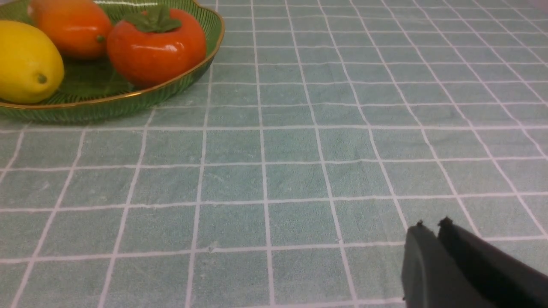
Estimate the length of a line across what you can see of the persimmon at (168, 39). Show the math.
Physical size: about 8.6 cm
Edge pixels: (111, 63), (200, 26)
Size in the image = sqrt((200 - 111)^2 + (63 - 26)^2) = 96 px
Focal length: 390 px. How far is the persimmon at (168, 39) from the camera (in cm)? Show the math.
Distance = focal length * physical size / size in the image = 390 * 8.6 / 96 = 34.9 cm
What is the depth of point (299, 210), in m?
0.265
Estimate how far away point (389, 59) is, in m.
0.437
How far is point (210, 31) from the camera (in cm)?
41.3
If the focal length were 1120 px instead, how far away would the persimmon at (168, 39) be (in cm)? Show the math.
Distance = focal length * physical size / size in the image = 1120 * 8.6 / 96 = 100.3 cm
